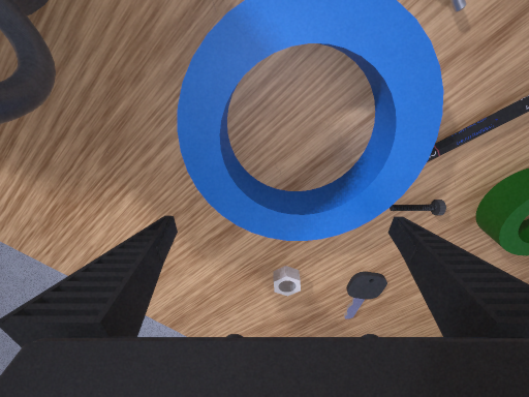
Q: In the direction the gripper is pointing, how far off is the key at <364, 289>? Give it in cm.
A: Still 2.7 cm.
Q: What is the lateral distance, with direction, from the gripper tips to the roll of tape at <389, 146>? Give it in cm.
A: Something like 4.7 cm to the right.
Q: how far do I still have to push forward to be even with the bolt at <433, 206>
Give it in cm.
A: The bolt at <433, 206>: 2.6 cm.
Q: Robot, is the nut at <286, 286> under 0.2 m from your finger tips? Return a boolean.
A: True
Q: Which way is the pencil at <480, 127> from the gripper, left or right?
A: Right, judging by the image.
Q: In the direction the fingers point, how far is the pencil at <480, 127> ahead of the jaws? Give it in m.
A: Still 0.026 m.
